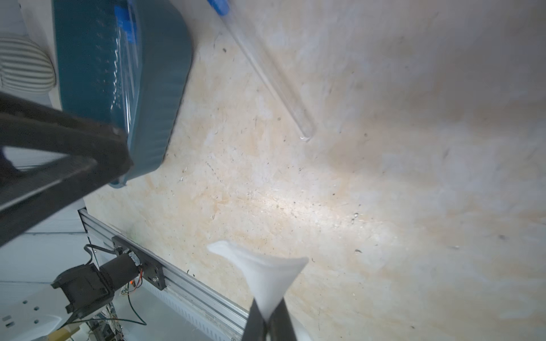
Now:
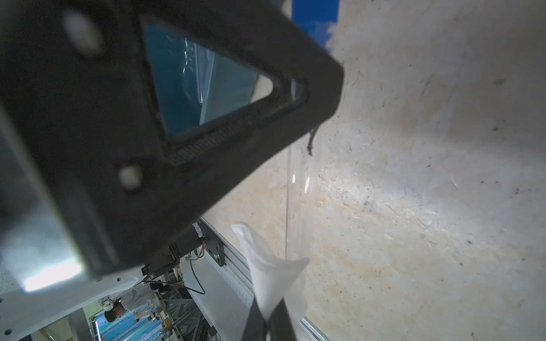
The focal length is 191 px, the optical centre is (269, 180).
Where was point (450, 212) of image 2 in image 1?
[285, 185]
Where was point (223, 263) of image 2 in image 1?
[164, 286]
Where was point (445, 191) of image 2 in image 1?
[280, 173]
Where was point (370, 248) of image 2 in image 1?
[259, 222]
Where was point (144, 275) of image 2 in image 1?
[69, 313]
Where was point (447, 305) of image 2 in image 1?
[300, 245]
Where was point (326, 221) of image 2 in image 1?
[232, 212]
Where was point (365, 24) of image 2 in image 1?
[226, 86]
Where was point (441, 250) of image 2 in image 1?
[288, 209]
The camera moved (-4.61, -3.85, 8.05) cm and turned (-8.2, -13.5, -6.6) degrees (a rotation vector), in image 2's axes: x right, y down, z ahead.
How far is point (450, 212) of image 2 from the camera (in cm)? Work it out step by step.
Match in image 1: (285, 185)
Lens distortion: small
Corrected for the turn = (285, 185) rotated by (8.2, 13.5, 6.6) degrees = (333, 162)
Parallax in x = 333 - 450 = -117 px
Pixels from centre = 333 - 269 = 64 px
Depth = (focal length * move right - pixels from centre * move ahead) / parallax = (191 * (-4.61) - 64 * 8.05) / (-117) = (-880.51 - 515.2) / (-117) = -1395.71 / (-117) = 11.9 cm
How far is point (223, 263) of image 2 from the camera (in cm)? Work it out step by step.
Match in image 1: (164, 286)
Lens distortion: small, but non-square pixels can throw off triangulation
Depth ≈ 42.5 cm
